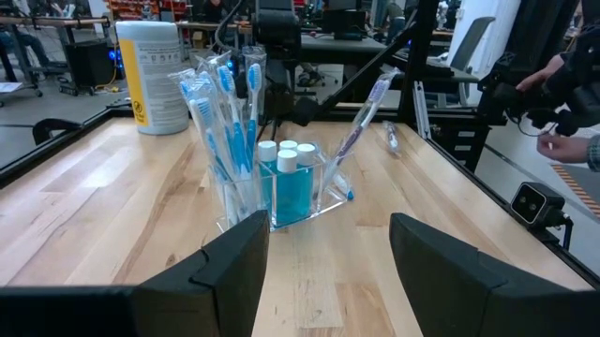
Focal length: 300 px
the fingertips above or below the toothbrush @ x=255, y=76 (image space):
below
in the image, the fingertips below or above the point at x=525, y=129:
below
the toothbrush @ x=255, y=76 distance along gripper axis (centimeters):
25.2
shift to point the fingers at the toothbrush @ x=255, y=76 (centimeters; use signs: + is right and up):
-6.3, 4.0
